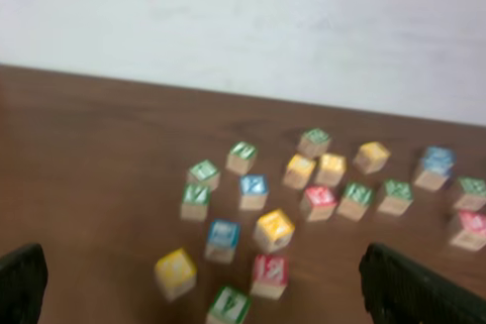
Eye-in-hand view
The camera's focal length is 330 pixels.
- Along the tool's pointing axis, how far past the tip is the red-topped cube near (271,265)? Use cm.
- 17.3 centimeters
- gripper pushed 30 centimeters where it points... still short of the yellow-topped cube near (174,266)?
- no
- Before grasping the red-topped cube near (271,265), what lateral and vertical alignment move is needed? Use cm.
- right by 7.2 centimeters, down by 18.3 centimeters
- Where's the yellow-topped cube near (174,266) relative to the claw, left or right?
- left
